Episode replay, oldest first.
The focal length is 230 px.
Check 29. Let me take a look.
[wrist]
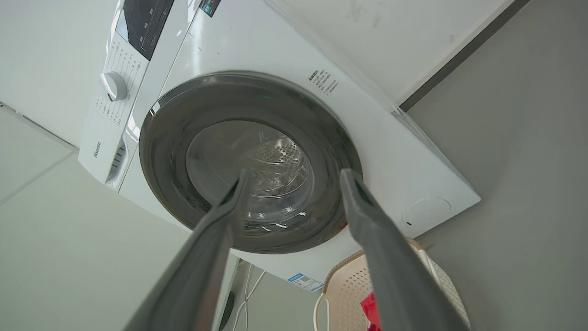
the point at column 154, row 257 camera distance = 1171 millimetres
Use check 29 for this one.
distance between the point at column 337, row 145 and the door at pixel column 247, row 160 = 247 millimetres
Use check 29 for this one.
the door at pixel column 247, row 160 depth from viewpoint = 571 millimetres
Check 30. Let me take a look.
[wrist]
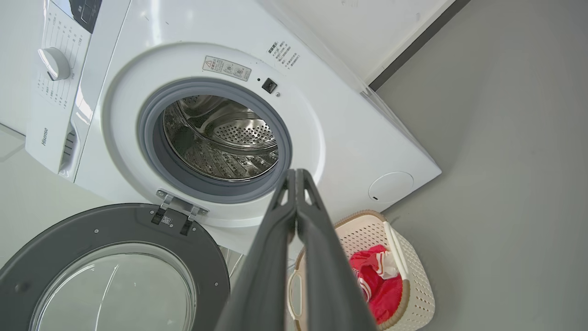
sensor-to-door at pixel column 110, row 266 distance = 477 millimetres
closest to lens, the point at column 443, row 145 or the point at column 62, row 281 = the point at column 62, row 281
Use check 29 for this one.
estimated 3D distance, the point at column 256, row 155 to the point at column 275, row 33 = 284 millimetres
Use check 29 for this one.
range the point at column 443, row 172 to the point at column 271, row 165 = 393 millimetres
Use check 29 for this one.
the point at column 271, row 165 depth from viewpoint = 579 millimetres
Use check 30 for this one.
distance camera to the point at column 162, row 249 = 540 millimetres
